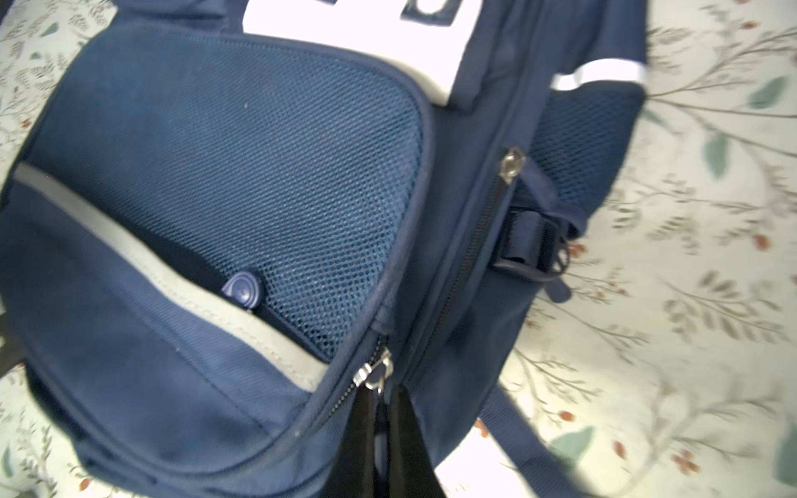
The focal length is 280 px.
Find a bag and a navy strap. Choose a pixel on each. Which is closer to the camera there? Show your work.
Bag: pixel (261, 222), depth ≈ 10.6 cm
Navy strap: pixel (529, 455), depth ≈ 17.5 cm
Depths: 10.6 < 17.5
Answer: bag
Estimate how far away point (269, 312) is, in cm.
9.7
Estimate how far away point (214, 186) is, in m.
0.119
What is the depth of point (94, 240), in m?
0.124
